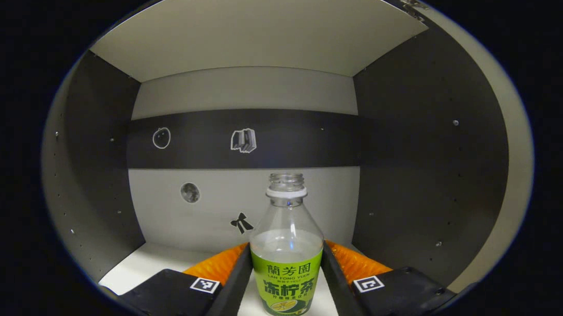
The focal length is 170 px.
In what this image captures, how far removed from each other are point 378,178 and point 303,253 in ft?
0.699

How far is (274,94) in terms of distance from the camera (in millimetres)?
283

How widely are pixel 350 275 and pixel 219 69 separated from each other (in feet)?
1.286

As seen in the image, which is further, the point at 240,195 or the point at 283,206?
the point at 240,195

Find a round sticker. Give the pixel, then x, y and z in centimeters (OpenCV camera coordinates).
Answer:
(190, 192), at (-16.4, 6.7, 25.9)

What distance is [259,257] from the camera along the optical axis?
102 millimetres

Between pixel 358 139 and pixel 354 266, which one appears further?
pixel 358 139

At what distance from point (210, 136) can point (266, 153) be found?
0.102 metres

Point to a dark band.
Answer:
(318, 137)

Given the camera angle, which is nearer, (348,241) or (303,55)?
(303,55)

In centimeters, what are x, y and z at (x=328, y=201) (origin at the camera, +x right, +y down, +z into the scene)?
(8.7, 9.1, 28.8)

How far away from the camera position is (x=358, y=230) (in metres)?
0.283

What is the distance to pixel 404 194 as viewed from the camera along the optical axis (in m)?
0.182

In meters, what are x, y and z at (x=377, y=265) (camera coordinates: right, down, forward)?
(0.066, 0.084, 0.076)

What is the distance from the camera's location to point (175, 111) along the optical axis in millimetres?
257

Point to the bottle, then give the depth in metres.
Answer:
(286, 245), 0.100 metres

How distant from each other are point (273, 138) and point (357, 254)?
229mm

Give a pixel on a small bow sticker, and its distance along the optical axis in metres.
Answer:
[240, 222], 0.270 metres

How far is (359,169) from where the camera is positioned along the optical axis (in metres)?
0.298

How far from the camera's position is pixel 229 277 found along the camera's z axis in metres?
0.076

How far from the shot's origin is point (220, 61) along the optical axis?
0.251 meters
